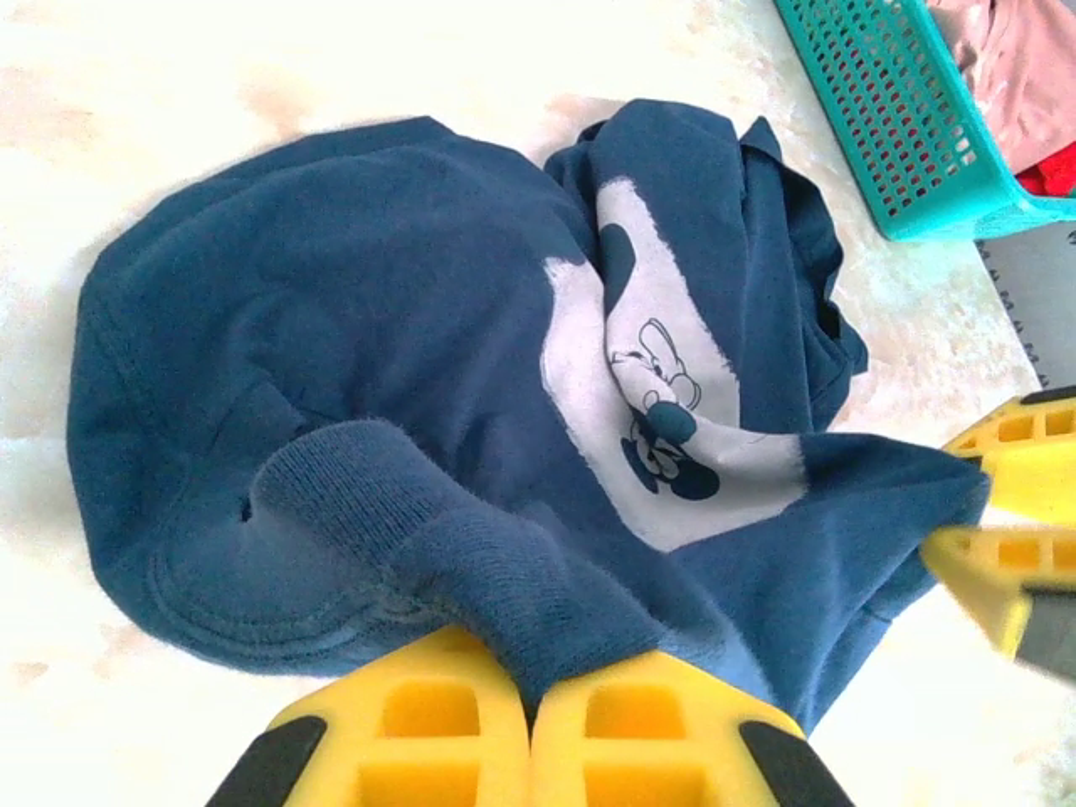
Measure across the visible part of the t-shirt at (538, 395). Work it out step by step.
Physical size ≈ 37.2 cm
Endpoints: (76, 345), (826, 427)
Size in pixels = √((826 - 76)² + (427 - 345)²) = 754 px
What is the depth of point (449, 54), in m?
0.379
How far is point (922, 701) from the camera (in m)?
0.385
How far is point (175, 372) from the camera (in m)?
0.240
